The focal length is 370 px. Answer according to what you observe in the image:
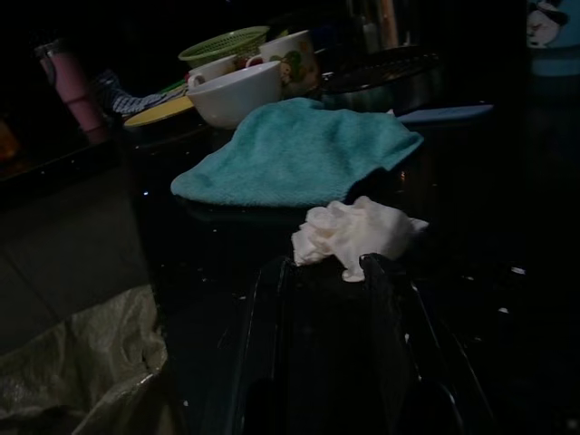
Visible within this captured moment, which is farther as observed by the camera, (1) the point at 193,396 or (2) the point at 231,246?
(2) the point at 231,246

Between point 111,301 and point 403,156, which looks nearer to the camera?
point 403,156

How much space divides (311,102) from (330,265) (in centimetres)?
25.4

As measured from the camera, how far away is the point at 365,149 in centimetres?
27.8

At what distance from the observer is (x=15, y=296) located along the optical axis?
2.379ft

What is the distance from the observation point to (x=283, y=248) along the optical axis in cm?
21.2

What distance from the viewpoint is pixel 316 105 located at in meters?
0.388

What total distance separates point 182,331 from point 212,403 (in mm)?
124

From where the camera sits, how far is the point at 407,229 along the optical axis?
0.544ft

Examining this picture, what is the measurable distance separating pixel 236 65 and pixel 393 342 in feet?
1.900

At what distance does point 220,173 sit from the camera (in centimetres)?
31.9

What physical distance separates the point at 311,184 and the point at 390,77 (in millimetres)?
187

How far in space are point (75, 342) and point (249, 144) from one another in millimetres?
663

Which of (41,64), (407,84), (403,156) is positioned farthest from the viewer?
(41,64)

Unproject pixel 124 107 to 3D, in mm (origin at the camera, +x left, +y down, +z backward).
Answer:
(416, -271, -899)

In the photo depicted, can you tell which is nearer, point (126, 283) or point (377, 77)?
point (377, 77)

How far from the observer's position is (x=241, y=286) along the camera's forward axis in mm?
192

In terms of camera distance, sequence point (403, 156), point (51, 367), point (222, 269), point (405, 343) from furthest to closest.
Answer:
point (51, 367) > point (403, 156) > point (222, 269) > point (405, 343)

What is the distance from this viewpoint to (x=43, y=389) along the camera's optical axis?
26.22 inches

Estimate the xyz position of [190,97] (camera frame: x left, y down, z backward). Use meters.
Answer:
(0.133, -0.155, -0.473)

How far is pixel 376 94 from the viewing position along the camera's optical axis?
0.362 metres

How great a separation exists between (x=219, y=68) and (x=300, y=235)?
46.0 centimetres

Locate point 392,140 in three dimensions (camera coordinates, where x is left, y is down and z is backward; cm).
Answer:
(-7.4, -5.8, -27.7)
